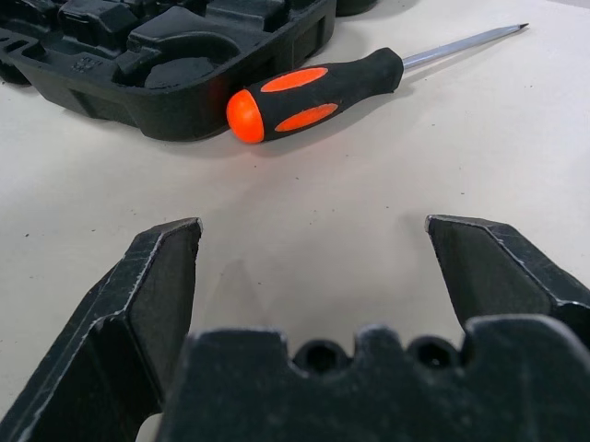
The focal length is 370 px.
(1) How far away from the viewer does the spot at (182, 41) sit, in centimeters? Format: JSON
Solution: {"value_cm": 17}
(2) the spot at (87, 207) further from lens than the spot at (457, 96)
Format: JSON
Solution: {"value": false}
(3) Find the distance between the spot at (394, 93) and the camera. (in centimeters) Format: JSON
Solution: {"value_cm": 17}
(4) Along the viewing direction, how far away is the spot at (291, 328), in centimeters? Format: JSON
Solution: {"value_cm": 10}
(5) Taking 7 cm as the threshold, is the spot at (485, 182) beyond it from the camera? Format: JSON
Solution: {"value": true}
